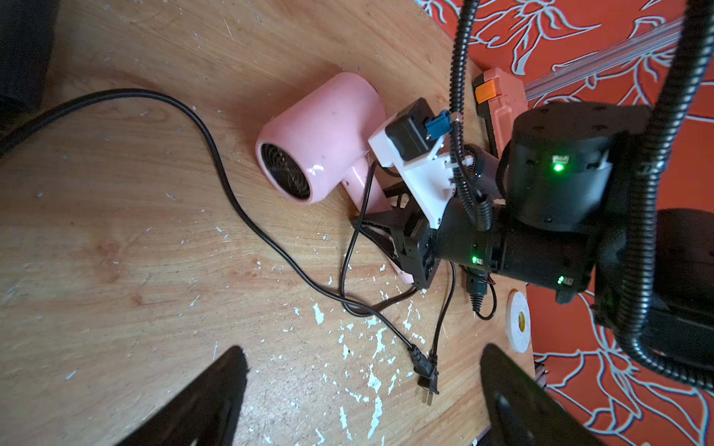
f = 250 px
(1) What move in the gripper's own frame would carry the fingertips to the pink plastic hair dryer @ (324, 127)? A rough figure will do.
Solution: left: 0.03 m, up: 0.06 m, forward: 0.14 m
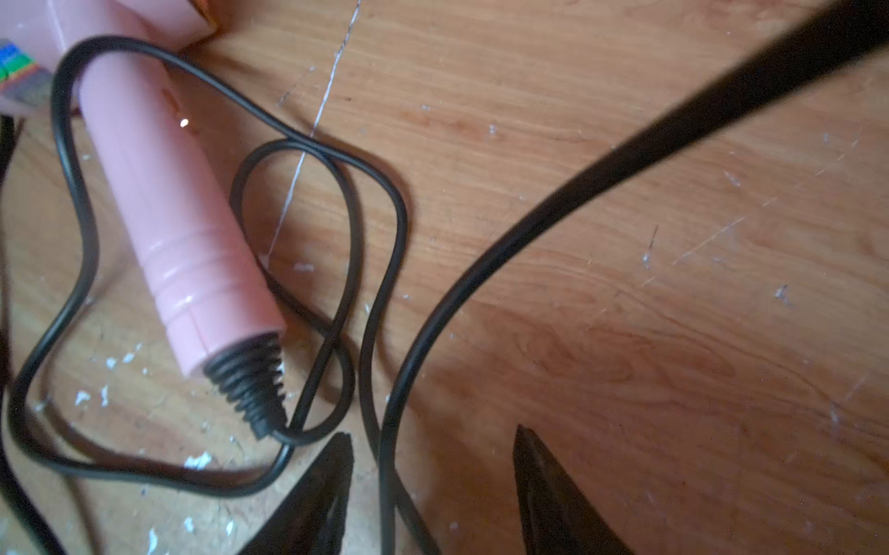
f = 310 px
(2) What move in the gripper's own frame would carry the fingertips to the pink hair dryer @ (164, 207)? A rough figure will do.
Solution: left: 0.10 m, up: 0.06 m, forward: 0.05 m
